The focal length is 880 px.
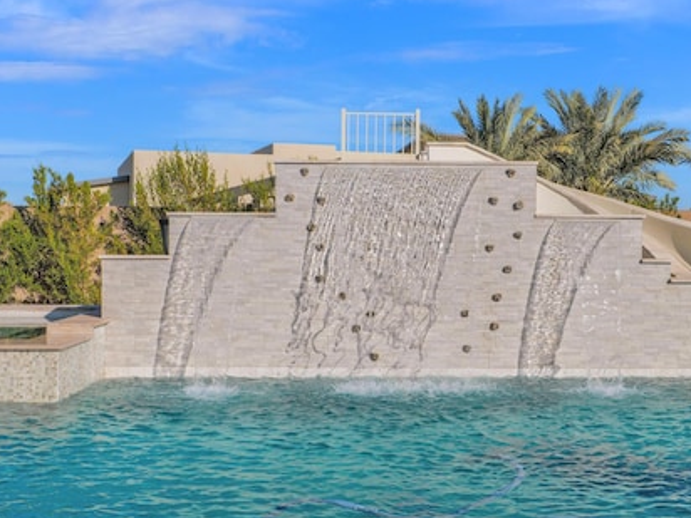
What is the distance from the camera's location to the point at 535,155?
26.7 m

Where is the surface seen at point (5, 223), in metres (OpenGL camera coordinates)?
(-7.19, 0.75, -19.08)

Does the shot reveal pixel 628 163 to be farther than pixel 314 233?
Yes

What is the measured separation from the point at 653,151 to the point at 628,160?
80 centimetres

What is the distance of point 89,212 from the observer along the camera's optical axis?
62.5ft

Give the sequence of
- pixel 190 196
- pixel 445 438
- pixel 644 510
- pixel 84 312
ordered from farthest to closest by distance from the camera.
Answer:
pixel 190 196 → pixel 84 312 → pixel 445 438 → pixel 644 510

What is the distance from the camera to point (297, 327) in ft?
45.2

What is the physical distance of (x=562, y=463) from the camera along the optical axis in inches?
328

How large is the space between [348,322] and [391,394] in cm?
194

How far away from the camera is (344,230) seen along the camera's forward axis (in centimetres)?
1388

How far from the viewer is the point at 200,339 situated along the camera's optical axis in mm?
13873

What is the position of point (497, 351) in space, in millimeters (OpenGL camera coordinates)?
(2358, -1433, -13495)

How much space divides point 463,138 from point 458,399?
1684 centimetres

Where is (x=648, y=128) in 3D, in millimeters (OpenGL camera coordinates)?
(9454, 4087, -26748)

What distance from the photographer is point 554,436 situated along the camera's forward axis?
9.48 m

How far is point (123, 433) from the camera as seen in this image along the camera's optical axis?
9896mm

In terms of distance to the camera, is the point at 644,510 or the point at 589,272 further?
the point at 589,272

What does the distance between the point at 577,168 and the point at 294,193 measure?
48.7 feet

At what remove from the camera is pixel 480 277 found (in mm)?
13593

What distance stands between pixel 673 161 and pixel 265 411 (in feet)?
64.6

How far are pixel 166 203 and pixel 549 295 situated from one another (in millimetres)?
10091

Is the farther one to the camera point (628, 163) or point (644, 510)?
point (628, 163)

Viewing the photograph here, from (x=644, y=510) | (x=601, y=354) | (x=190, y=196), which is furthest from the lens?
(x=190, y=196)
